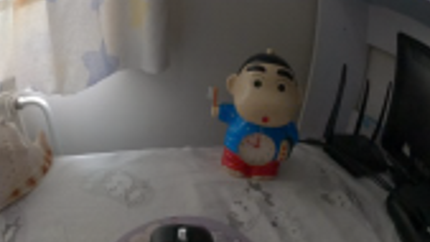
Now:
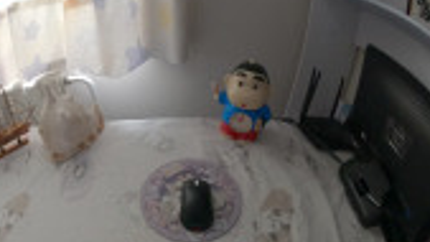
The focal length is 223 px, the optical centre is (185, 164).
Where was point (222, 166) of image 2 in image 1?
[234, 225]
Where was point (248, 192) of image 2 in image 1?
out of view
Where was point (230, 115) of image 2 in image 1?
[239, 139]
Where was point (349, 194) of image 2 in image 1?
[402, 231]
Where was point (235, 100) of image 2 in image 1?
[249, 112]
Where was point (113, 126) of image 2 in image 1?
[64, 163]
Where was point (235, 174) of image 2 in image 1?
[257, 236]
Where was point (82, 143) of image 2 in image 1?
[17, 190]
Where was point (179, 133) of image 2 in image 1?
[159, 172]
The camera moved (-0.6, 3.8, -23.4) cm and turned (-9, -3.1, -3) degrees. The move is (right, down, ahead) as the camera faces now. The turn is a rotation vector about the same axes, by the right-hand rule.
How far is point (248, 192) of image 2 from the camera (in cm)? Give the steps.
Match in image 1: out of view, so can't triangulate
Depth by eye ≈ 50.5 cm
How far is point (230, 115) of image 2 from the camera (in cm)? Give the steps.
Match in image 1: (239, 139)
Lens distortion: small
Corrected for the turn = (239, 139) rotated by (9, 3.1, 3) degrees = (256, 105)
Parallax in x = 256 - 230 = 26 px
Pixels from centre = 256 - 185 = 71 px
Depth = (focal length × move right - pixels from centre × move ahead) / parallax = (223 × (-0.6) - 71 × (-23.4)) / 26 = (-133.8 - (-1661.4)) / 26 = 1527.6 / 26 = 58.8 cm
